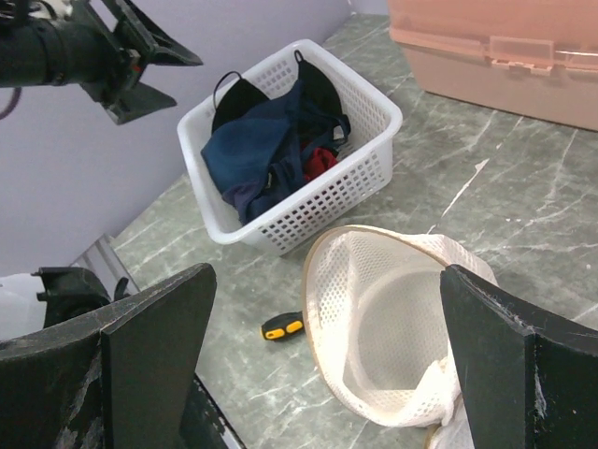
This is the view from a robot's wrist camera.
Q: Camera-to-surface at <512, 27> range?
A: 0.40 meters
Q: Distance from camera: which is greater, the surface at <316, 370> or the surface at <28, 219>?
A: the surface at <28, 219>
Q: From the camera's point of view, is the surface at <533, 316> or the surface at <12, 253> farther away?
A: the surface at <12, 253>
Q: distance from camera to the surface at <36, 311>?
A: 0.46 meters
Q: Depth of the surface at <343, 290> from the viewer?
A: 0.36 meters
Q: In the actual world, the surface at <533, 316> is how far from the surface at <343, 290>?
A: 0.28 meters
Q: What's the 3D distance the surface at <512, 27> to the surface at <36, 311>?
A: 0.58 meters
